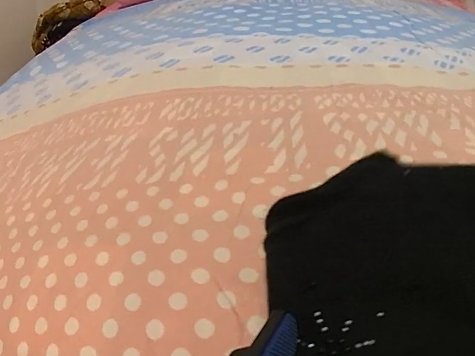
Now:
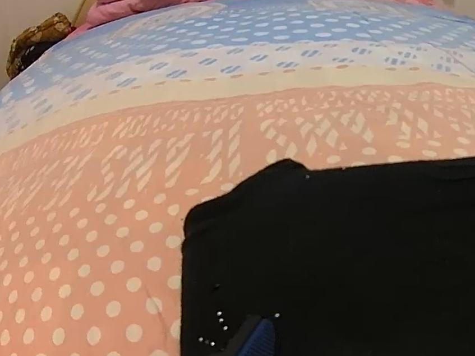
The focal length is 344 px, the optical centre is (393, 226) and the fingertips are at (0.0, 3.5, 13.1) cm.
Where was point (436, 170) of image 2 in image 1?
out of view
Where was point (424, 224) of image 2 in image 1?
out of view
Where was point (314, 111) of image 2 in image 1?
[376, 109]
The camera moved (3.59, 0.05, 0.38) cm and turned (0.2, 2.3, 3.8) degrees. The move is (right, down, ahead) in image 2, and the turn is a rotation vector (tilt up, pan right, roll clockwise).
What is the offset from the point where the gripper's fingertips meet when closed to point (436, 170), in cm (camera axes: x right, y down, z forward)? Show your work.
In image 1: out of view, so can't triangulate
Depth by eye ≈ 18.5 cm
Right of the camera = (x - centre x) × depth / focal length = (436 - 393) × 18.5 / 344 = 2.3 cm
Down from the camera = (y - centre y) × depth / focal length = (170 - 226) × 18.5 / 344 = -3.0 cm
Offset = (right, down, depth) - fingertips = (2.3, -3.0, 18.5) - (0.0, 3.5, 13.1) = (2.3, -6.5, 5.4) cm
If I closed now, would that point be between the fingertips? no
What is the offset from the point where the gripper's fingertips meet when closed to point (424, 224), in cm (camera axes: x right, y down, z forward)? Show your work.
In image 1: out of view, so can't triangulate
Depth by eye ≈ 16.3 cm
Right of the camera = (x - centre x) × depth / focal length = (424 - 393) × 16.3 / 344 = 1.5 cm
Down from the camera = (y - centre y) × depth / focal length = (224 - 226) × 16.3 / 344 = -0.1 cm
Offset = (right, down, depth) - fingertips = (1.5, -0.1, 16.3) - (0.0, 3.5, 13.1) = (1.5, -3.6, 3.2) cm
If I closed now, would that point be between the fingertips? no
